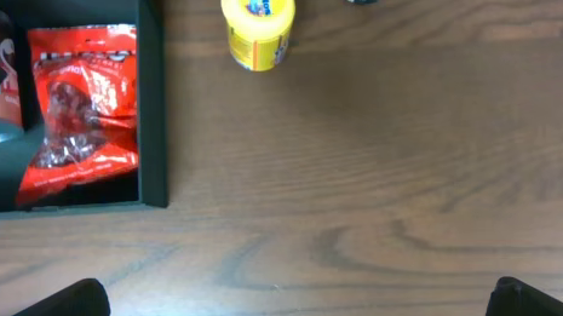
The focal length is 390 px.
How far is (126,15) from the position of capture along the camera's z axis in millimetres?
353

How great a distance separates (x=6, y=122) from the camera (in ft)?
1.026

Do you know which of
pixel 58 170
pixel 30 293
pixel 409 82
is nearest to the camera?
pixel 58 170

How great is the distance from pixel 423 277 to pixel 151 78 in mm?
311

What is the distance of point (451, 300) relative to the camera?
37.4cm

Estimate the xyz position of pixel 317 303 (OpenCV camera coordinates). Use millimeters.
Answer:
(34, 136, 364)

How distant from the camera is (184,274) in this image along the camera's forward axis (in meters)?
0.360

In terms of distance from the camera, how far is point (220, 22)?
15.81 inches

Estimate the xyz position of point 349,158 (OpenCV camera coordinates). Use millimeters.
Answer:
(68, 0, 389)

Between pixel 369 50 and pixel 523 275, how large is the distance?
0.278m

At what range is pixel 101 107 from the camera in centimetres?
34.0

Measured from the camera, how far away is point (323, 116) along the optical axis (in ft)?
1.293

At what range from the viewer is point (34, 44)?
0.355 m

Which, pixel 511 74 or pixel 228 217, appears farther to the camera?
pixel 511 74

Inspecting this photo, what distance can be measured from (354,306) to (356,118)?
18.4 cm

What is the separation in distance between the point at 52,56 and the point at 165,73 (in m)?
0.095

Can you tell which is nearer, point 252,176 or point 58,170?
point 58,170

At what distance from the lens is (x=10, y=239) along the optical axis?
0.353 m

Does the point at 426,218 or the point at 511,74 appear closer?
the point at 426,218

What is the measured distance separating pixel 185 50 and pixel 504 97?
0.337 meters

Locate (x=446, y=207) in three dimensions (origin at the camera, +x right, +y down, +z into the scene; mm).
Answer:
(166, 50, 388)

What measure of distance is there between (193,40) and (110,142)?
139 millimetres

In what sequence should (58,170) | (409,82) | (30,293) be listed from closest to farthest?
1. (58,170)
2. (30,293)
3. (409,82)
